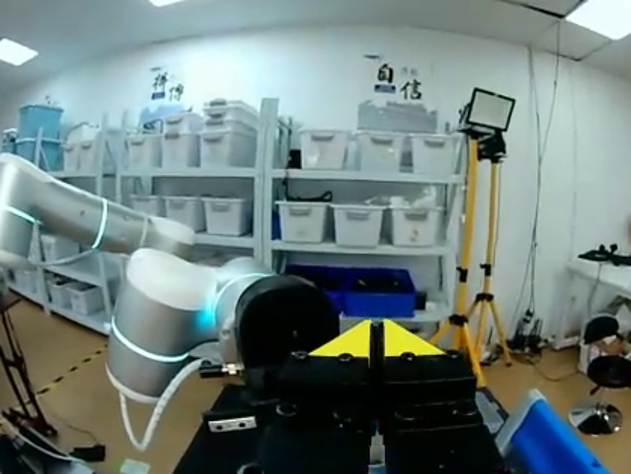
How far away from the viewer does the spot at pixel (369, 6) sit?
It's 185.2 cm away.

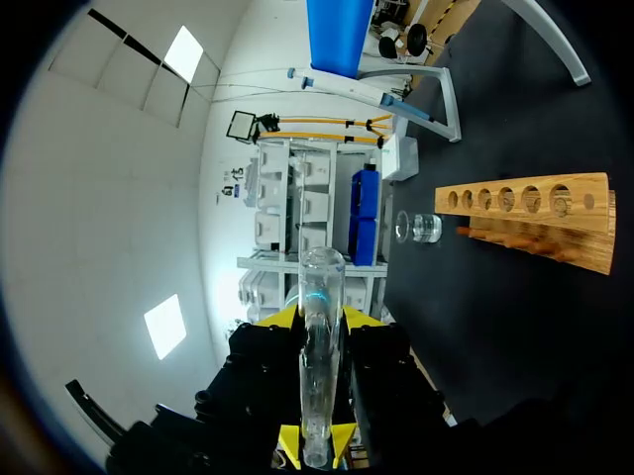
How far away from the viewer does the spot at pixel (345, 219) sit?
It's 237.0 cm away.

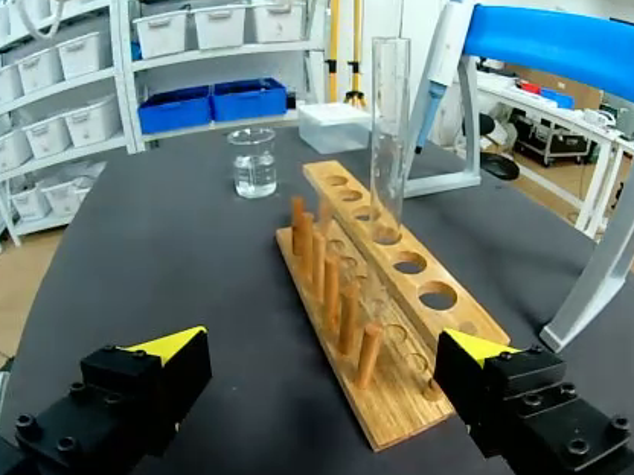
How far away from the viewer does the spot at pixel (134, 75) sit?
It's 144.1 cm away.

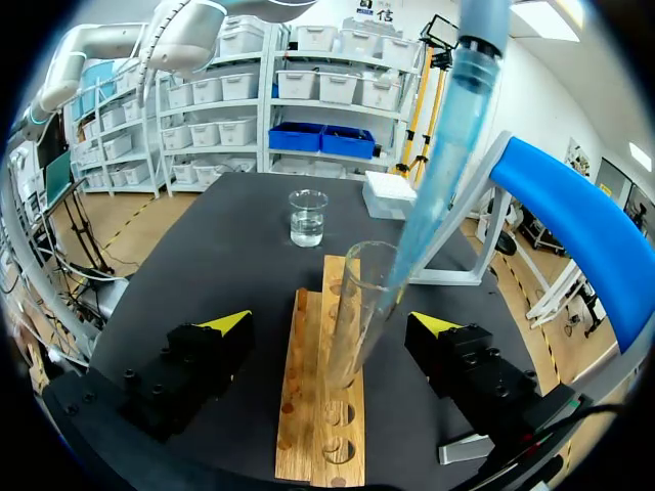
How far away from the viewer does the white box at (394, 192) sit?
It's 45.8 cm away.

